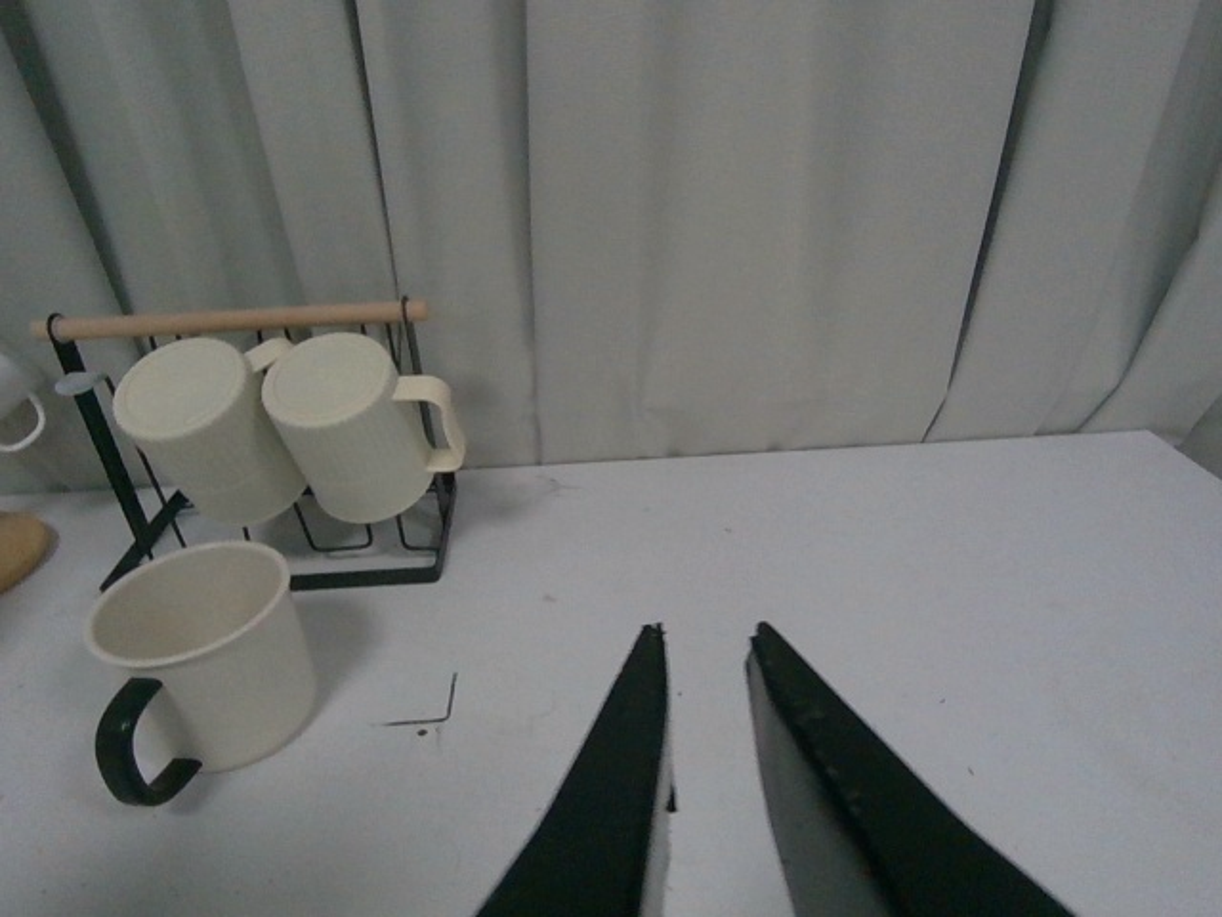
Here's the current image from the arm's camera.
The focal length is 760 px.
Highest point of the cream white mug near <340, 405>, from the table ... 17.2cm
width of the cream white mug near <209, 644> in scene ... 8.6cm
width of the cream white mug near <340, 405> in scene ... 9.5cm
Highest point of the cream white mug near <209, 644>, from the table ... 9.0cm
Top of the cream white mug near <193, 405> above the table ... 17.3cm
